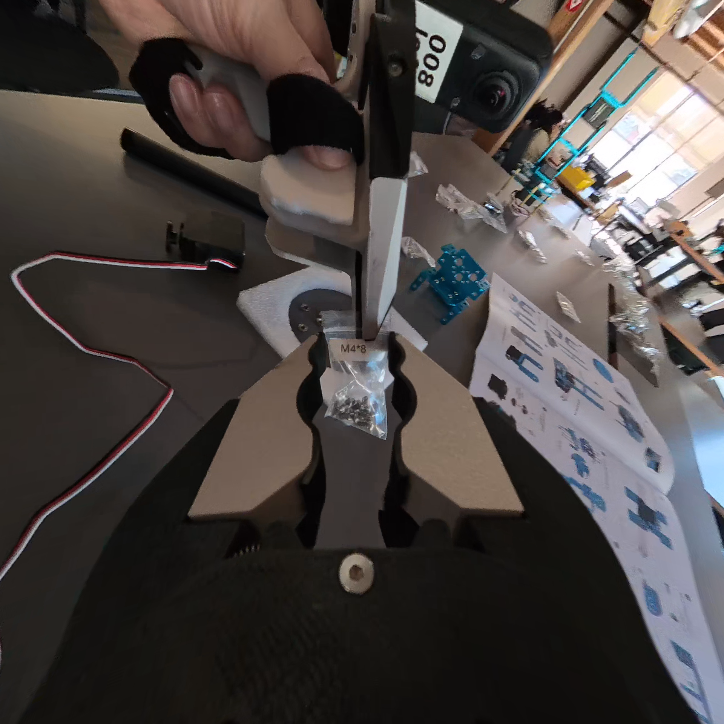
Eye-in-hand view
Please tell me the depth of pixel (381, 582) as seen from the camera. Answer in mm. -> 49 mm.
Tell me the distance from the camera to pixel (625, 557). Answer in mm. -> 267 mm.
Let me know whether pixel (69, 432) is farther from the camera than 300 mm. -> No.
Does pixel (52, 76) fall at a range of less than 2000 mm from the camera? -> Yes.
I want the one farther from the camera, pixel (507, 405) or pixel (192, 166). -> Pixel (507, 405).
distance from pixel (381, 582) to pixel (393, 216) (mm)? -> 119 mm.
